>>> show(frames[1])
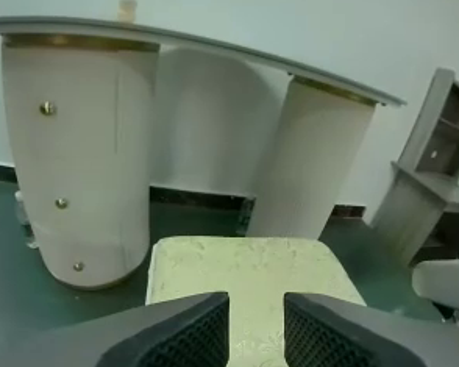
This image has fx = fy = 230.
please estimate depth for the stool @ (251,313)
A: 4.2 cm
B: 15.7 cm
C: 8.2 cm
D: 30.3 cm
D

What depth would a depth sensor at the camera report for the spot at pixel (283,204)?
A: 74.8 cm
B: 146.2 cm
A

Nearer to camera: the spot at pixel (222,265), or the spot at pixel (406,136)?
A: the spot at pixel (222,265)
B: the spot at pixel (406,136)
A

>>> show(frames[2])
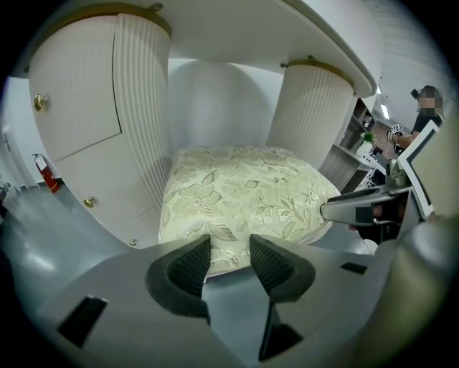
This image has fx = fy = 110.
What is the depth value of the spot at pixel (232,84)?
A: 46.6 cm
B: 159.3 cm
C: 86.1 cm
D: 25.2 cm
A

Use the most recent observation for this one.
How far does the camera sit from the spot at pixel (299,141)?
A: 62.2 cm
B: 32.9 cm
B

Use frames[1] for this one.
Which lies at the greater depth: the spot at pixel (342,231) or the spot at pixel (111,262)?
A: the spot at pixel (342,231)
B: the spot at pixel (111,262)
A

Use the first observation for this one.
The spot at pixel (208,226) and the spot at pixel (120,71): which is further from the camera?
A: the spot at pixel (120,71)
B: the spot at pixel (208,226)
B

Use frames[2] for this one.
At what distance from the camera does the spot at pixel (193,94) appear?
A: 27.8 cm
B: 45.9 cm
B

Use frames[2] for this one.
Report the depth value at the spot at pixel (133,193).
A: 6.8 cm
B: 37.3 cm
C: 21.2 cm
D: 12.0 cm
C

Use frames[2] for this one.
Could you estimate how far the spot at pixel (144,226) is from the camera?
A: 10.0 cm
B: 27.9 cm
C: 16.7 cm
B

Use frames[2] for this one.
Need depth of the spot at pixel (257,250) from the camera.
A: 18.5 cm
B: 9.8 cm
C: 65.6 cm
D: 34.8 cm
B

